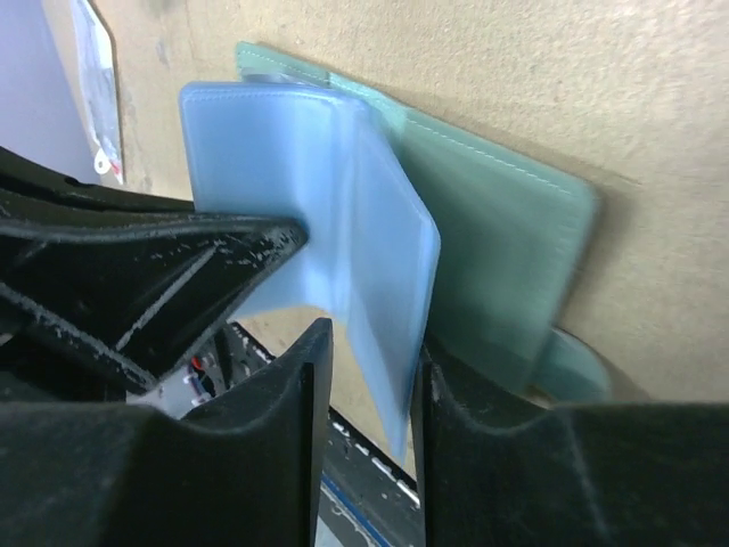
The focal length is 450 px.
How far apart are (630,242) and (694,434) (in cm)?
7.5

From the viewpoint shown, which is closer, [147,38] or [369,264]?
[369,264]

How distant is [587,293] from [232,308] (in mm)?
124

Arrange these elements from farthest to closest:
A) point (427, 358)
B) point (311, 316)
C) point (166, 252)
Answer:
point (311, 316) → point (166, 252) → point (427, 358)

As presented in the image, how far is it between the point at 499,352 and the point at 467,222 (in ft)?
0.14

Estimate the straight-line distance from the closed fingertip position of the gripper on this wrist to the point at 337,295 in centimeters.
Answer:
4.3

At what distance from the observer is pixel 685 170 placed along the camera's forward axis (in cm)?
8.5

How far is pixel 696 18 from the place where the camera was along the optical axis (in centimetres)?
7.6

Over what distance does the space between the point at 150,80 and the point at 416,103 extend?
0.796 feet

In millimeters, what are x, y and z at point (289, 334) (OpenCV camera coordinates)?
(-48, 32, 264)

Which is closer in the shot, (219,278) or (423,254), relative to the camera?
(423,254)

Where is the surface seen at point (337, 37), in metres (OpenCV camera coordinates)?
(-0.011, -0.079, 0.145)

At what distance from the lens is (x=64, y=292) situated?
142 millimetres

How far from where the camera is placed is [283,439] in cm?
6.4

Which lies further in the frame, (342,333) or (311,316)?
(311,316)

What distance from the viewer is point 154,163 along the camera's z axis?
0.35m

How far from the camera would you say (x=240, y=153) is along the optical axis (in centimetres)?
15.3

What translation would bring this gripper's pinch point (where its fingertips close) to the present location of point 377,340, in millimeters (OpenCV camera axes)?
(3, 5, 4)

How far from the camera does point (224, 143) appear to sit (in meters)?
0.15

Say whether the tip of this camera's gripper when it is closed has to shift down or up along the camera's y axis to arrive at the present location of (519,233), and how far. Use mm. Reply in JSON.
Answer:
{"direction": "up", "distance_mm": 28}

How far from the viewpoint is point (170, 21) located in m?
0.24

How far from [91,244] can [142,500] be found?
0.436 feet

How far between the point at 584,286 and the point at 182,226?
0.412 ft

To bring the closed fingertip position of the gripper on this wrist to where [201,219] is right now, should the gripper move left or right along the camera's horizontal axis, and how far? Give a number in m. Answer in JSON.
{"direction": "left", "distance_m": 0.059}

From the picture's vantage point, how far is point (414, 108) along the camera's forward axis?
13.0 centimetres

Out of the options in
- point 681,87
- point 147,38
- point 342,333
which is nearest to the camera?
point 681,87

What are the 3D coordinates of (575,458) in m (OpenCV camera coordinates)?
(0.015, 0.013, 0.032)
